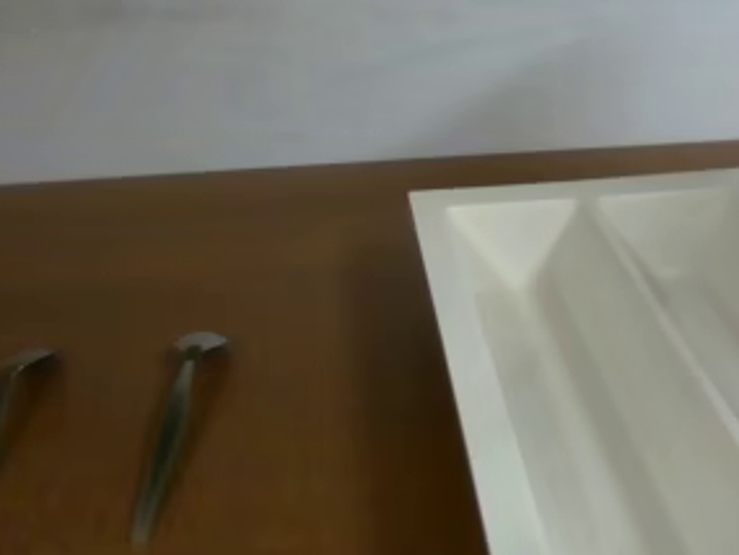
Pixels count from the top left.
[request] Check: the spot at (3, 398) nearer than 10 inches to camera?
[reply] no
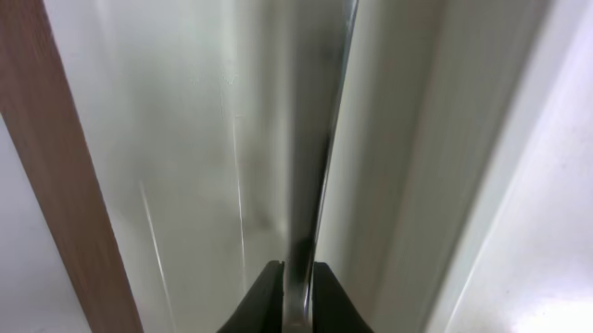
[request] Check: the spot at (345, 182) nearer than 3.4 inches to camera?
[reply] no
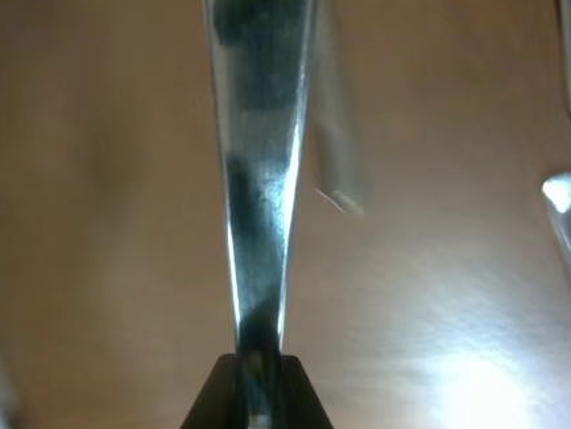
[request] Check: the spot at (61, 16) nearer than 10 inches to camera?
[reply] yes
